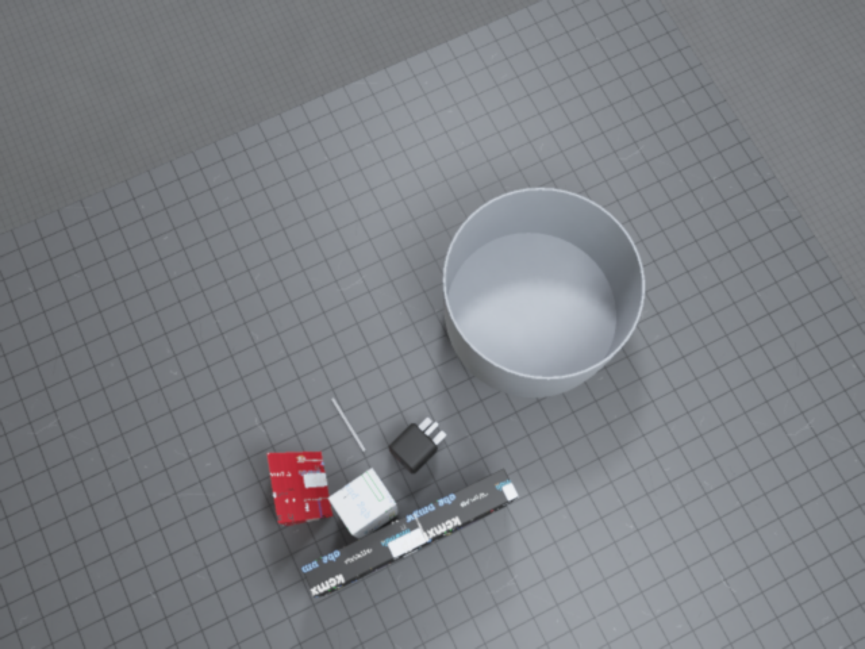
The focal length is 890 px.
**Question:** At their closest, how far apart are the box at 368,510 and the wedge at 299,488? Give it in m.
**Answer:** approximately 0.010 m

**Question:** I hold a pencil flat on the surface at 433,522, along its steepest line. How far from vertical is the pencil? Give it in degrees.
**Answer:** approximately 90°

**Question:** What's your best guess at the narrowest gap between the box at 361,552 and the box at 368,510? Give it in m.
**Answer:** approximately 0.005 m

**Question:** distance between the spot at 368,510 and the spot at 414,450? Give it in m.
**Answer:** approximately 0.124 m

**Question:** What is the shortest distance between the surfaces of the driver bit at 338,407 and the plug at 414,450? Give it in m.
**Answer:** approximately 0.026 m

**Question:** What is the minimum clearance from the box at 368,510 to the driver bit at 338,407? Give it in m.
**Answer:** approximately 0.038 m

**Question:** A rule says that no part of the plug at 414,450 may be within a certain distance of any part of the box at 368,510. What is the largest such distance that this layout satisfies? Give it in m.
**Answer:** approximately 0.032 m

